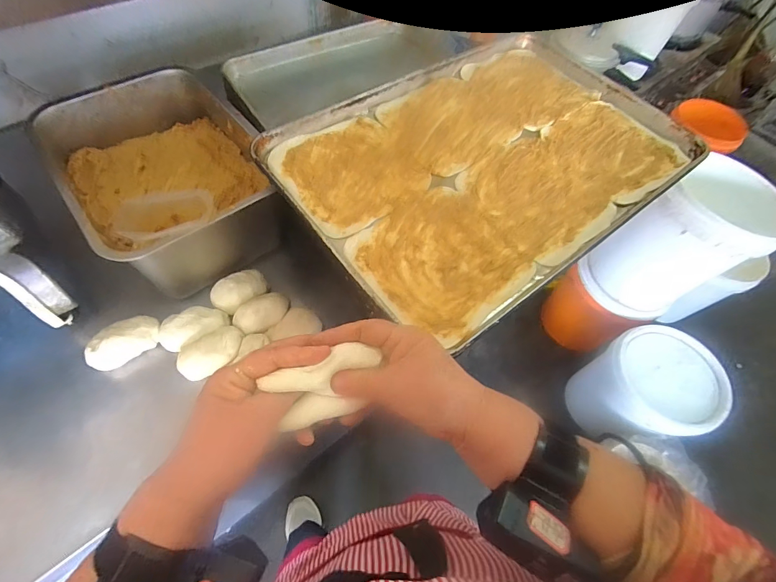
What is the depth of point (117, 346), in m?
0.508
